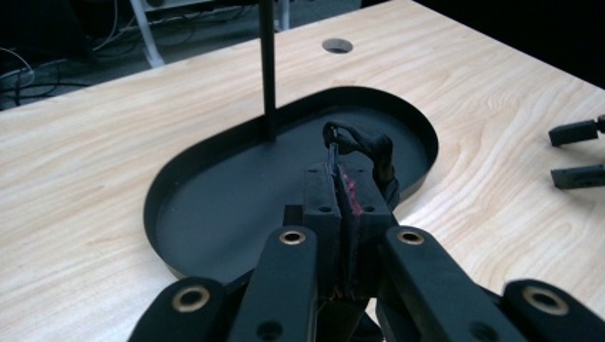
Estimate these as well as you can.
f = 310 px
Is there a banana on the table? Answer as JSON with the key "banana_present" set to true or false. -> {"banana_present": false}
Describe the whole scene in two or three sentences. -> A black gripper reaches over a light wood-grain table, with a shallow black oval tray in front of it and a thin black post rising from the tray. A small looped black item is at the tip of the gripper, and parts of another black device show at the right edge. Behind the table there are some cables and a pale metal leg on a dark floor.
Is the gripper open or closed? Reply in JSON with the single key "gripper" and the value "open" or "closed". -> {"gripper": "closed"}
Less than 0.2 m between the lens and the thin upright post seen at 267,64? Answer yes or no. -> No.
